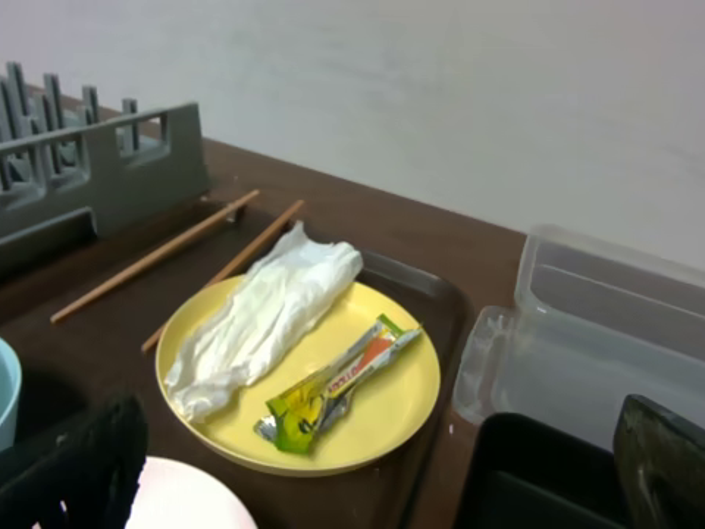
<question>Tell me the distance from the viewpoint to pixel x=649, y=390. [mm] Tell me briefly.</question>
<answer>It's about 266 mm away.</answer>
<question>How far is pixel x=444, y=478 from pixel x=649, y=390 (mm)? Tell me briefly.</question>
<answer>129 mm or so.</answer>
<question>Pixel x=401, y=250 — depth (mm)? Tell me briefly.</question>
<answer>Close to 502 mm.</answer>
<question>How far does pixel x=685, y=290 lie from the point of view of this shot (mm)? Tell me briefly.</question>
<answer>It's roughly 345 mm from the lens.</answer>
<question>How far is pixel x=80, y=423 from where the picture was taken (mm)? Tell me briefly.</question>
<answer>Approximately 81 mm.</answer>
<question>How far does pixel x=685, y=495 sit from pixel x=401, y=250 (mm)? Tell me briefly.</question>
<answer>Approximately 436 mm.</answer>
